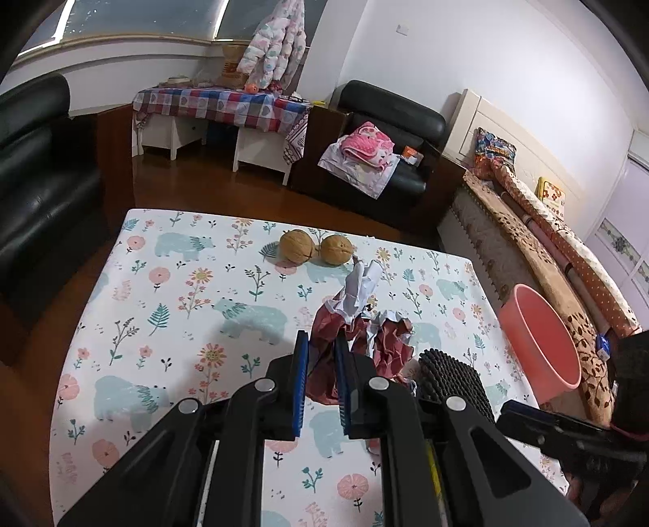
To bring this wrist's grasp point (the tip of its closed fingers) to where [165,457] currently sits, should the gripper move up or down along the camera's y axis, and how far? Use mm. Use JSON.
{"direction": "down", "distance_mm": 16}

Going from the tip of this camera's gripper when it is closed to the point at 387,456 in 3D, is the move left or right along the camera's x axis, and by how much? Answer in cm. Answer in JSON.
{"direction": "right", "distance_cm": 1.7}

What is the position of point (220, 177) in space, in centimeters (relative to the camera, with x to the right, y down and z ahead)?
(-62.7, -60.0, 138.1)

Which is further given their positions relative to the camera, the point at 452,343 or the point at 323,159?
the point at 323,159

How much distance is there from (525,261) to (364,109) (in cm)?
140.9

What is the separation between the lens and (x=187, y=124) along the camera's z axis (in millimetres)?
1346

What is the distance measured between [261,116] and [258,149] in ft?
0.75

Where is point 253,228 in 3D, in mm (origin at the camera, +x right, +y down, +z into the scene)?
(-79, -54, 278)

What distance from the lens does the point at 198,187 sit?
49.26 inches

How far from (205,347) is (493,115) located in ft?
7.20

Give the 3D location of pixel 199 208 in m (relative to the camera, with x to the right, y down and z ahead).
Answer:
(-0.615, -0.331, 1.118)

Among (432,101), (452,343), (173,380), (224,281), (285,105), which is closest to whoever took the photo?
(173,380)

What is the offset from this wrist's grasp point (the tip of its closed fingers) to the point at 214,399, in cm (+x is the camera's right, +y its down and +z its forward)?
(-7.5, 5.3, 1.8)

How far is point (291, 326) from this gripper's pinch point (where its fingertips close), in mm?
88

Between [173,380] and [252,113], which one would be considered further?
[252,113]

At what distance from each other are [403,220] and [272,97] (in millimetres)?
1041

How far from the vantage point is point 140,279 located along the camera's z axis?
0.19 meters

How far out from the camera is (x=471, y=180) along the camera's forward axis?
1214 mm

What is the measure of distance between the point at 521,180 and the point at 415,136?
104.2cm

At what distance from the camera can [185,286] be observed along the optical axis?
0.21m

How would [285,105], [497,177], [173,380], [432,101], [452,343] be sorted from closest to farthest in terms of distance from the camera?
[173,380] → [452,343] → [285,105] → [497,177] → [432,101]

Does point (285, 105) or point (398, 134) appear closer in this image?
point (285, 105)

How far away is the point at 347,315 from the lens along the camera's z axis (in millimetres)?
119

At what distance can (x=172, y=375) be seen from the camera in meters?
0.15

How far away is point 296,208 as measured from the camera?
1331mm

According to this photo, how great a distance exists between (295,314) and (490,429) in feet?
0.62

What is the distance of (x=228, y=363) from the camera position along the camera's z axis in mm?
172
